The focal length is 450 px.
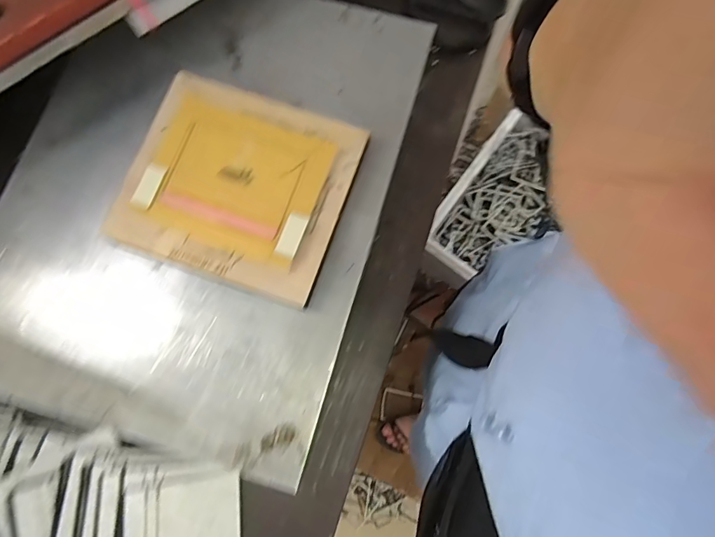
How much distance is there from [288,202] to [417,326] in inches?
37.59

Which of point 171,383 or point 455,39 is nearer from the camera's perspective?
point 171,383

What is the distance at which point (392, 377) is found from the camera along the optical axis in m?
1.245

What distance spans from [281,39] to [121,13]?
0.443 ft

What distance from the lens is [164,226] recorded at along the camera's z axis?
0.363 metres

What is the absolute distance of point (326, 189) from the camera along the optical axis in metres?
0.375

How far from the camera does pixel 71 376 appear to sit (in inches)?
14.21

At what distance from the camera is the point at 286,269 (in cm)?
35.7

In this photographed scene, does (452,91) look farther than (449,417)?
Yes

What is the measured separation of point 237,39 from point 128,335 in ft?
0.928

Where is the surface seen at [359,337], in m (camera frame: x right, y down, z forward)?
(0.002, 0.060, 0.395)

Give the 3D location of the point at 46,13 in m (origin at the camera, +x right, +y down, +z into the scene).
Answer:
(-0.227, -0.187, 0.332)

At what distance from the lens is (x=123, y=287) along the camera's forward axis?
15.04 inches

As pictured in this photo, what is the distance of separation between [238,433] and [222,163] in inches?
8.49

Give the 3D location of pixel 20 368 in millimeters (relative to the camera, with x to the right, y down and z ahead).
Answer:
(-269, 80, 362)

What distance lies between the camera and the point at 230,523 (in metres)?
0.360

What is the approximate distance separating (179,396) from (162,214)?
0.144 m

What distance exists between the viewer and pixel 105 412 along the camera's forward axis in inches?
14.02

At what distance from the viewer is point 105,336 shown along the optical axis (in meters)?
0.369

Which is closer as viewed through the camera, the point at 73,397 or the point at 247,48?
the point at 73,397

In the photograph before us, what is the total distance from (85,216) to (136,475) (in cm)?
22.3
